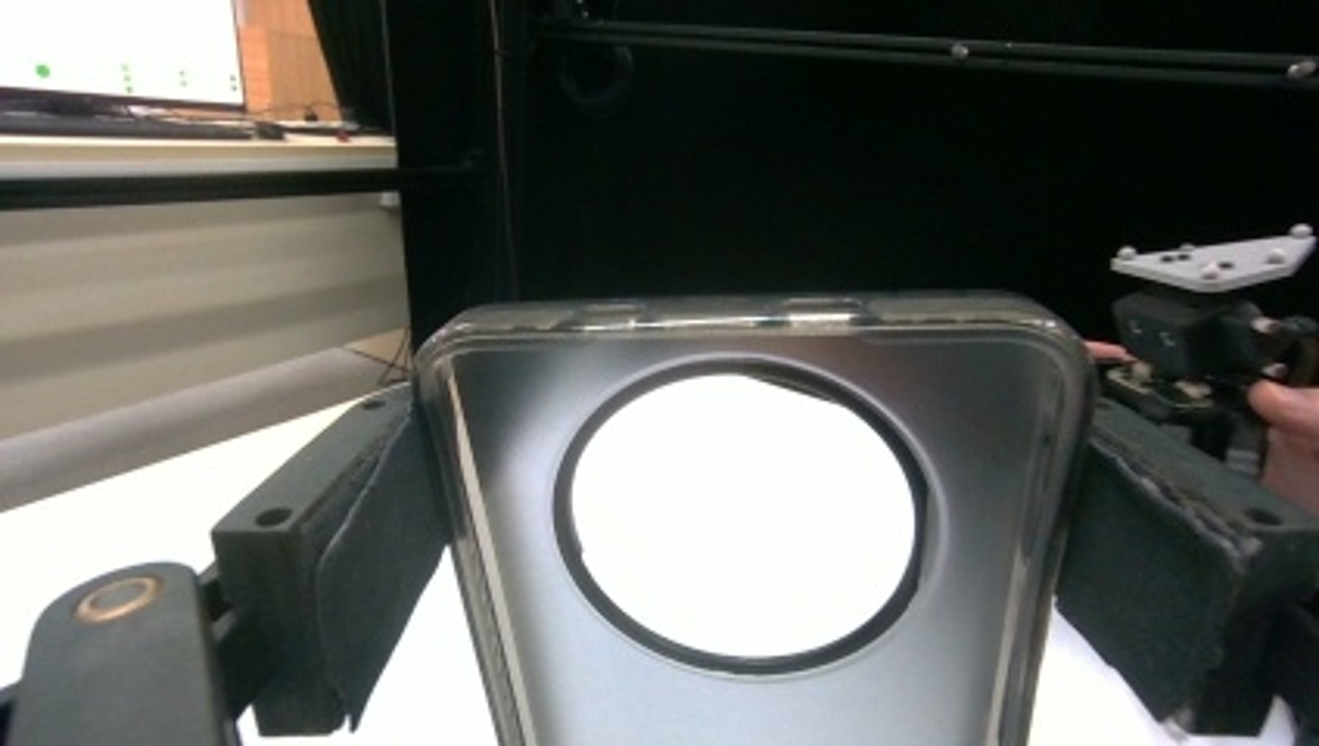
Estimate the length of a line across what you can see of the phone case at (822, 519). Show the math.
Actual size: about 7.4 cm
Endpoints: (455, 519), (1062, 519)
Size in the image = 1062 - 455 = 607 px
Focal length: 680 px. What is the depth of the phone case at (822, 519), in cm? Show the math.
Distance = focal length * actual size / size in the image = 680 * 7.4 / 607 = 8.3 cm
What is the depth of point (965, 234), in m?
1.161
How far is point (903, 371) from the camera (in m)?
0.076
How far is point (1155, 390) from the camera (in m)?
0.295
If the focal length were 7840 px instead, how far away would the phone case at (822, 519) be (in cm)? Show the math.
Distance = focal length * actual size / size in the image = 7840 * 7.4 / 607 = 95.6 cm
